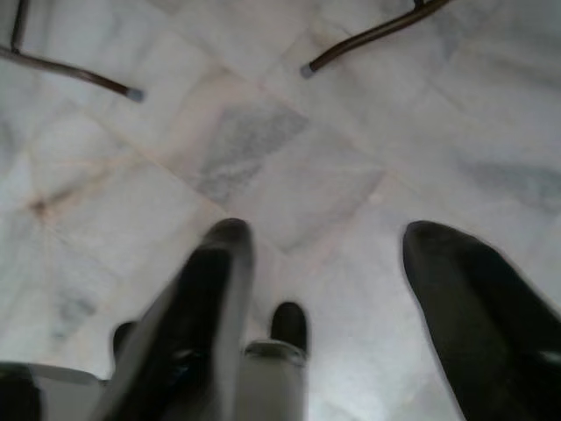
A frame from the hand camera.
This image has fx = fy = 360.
> Compute the depth of the spot at (372, 273) in camera coordinates. Use mm. No need to be exact. Answer in JSON.
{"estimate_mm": 631}
> Now find how far the spot at (143, 23) is from the spot at (336, 346). Use mm. No need to be exact. Answer in JSON.
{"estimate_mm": 841}
> Tell me the distance between the camera and the spot at (336, 346). Use mm. No need to be exact. Answer in JSON.
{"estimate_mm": 619}
> how much further back is the spot at (169, 212) compared to the spot at (526, 289)
Use mm. No need to be exact. Answer in JSON.
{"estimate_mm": 643}
